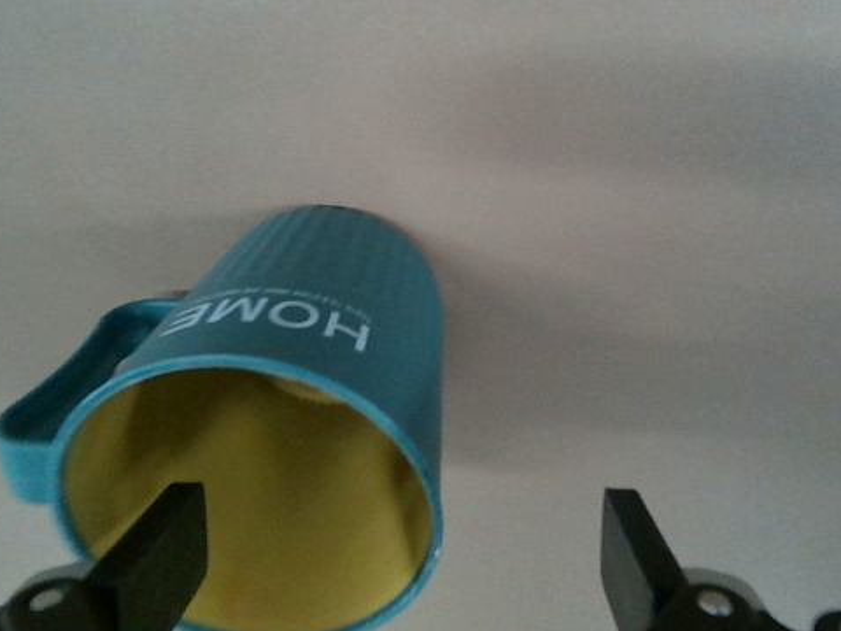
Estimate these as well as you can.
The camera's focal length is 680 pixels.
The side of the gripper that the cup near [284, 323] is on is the left.
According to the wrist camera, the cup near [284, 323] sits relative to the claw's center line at 5 cm up.
